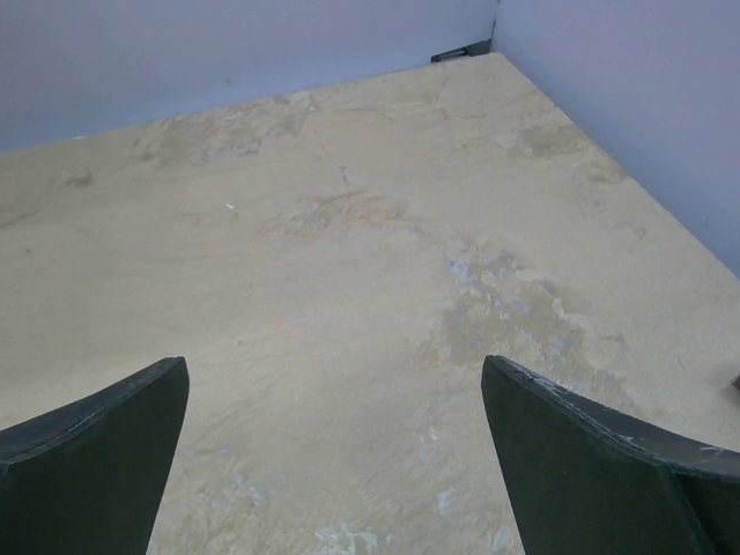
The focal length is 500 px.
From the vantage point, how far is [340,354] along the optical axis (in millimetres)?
280

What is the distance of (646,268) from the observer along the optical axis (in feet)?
1.039

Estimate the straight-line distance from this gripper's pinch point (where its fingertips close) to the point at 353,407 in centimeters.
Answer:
11.8

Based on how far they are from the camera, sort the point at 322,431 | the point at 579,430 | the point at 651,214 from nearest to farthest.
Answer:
the point at 579,430 < the point at 322,431 < the point at 651,214

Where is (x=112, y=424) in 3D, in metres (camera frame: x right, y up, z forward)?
(-0.050, -0.029, 0.094)

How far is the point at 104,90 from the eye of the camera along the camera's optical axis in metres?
0.434

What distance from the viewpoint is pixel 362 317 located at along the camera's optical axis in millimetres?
296

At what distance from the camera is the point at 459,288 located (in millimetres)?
309

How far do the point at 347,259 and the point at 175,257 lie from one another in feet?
0.383

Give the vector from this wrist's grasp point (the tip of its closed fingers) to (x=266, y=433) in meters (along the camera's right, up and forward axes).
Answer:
(-0.042, -0.050, 0.103)

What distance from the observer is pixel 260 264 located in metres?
0.326

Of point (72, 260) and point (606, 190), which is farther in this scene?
point (606, 190)

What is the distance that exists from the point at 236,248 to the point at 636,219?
270 millimetres

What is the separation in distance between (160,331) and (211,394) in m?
0.057

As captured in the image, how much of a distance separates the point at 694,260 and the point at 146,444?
1.086ft

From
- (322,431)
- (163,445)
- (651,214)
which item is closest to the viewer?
(163,445)

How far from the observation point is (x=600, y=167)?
0.383 m

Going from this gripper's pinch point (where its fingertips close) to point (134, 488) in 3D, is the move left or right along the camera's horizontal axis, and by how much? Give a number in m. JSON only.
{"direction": "left", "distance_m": 0.040}

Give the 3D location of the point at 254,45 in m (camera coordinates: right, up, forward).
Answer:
(-0.106, 0.212, 0.454)

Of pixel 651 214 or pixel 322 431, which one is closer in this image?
pixel 322 431

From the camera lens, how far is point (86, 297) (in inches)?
12.18

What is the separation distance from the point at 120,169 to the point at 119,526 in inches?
14.39

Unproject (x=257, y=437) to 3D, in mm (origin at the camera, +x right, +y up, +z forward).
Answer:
(-57, -81, 248)

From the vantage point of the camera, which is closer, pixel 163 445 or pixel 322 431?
pixel 163 445

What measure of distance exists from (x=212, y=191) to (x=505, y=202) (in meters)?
0.216

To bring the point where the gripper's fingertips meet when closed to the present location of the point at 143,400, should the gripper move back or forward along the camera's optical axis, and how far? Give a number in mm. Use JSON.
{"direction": "back", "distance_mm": 39}

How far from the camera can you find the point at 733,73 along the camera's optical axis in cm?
29.3
